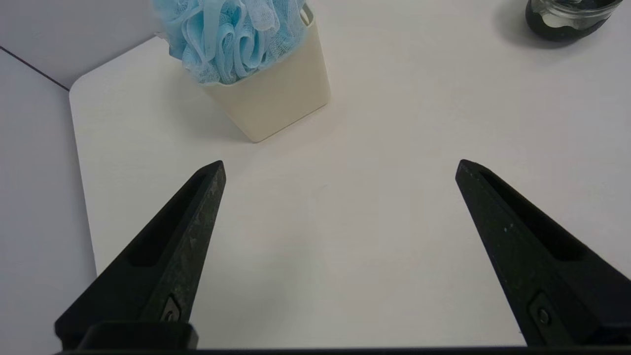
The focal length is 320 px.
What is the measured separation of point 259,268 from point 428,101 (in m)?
0.262

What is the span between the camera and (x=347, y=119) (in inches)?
14.66

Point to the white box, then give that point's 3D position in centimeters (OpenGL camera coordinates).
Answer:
[275,93], at (-3.9, 8.6, -31.7)

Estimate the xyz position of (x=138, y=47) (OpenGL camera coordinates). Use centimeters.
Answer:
(-27.4, 20.5, -48.9)

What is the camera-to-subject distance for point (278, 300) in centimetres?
32.1

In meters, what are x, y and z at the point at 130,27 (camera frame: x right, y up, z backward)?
(-0.273, 0.225, -0.466)

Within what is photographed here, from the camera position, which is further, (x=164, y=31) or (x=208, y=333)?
(x=208, y=333)

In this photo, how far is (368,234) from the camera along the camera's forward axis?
0.325 m

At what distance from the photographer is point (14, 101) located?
38.6 centimetres

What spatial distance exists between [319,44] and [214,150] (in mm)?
187

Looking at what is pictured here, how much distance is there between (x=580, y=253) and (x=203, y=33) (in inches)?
10.34

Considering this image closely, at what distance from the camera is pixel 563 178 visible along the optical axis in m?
0.304

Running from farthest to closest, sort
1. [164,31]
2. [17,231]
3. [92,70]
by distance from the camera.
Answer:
1. [92,70]
2. [17,231]
3. [164,31]

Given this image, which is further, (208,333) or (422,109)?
(422,109)

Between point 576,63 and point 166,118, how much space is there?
491 millimetres

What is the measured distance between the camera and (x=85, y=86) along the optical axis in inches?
19.07

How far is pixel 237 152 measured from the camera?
1.275 feet

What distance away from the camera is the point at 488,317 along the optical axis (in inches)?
11.02
